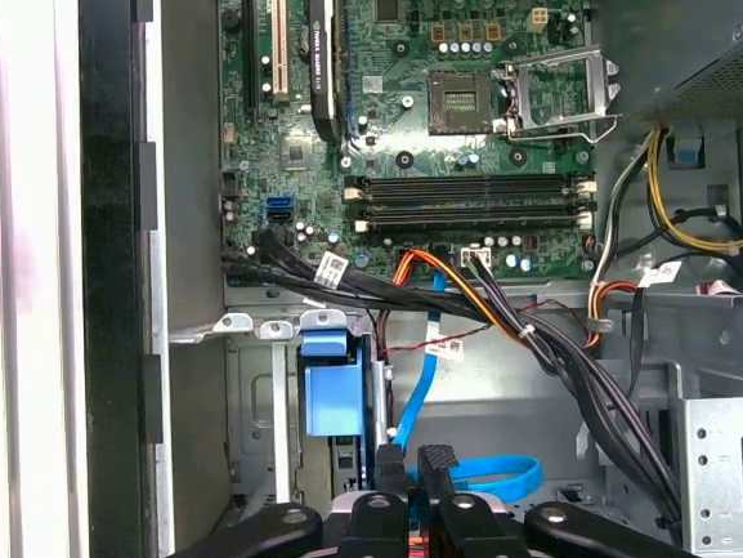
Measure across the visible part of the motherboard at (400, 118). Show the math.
Physical span ≈ 23.2 cm
Edges: (222, 118), (580, 118)
Span in pixels = 580 − 222 = 358 px
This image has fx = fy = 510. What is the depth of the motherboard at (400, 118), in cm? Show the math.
Depth = focal length × physical span / span in pixels = 510 × 23.2 / 358 = 33.1 cm
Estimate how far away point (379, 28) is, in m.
0.344
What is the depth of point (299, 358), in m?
0.198
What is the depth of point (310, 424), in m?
0.192
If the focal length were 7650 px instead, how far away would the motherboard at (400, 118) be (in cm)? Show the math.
Depth = focal length × physical span / span in pixels = 7650 × 23.2 / 358 = 495.8 cm
